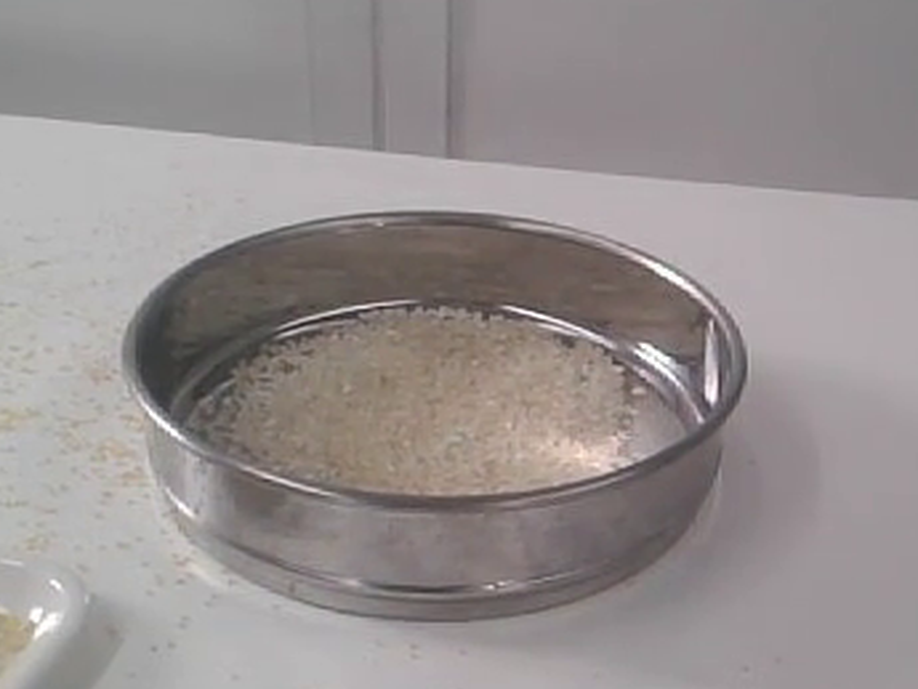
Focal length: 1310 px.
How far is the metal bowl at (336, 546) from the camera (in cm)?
40.4
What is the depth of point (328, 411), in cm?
48.9
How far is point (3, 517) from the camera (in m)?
0.434
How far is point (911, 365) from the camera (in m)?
0.537
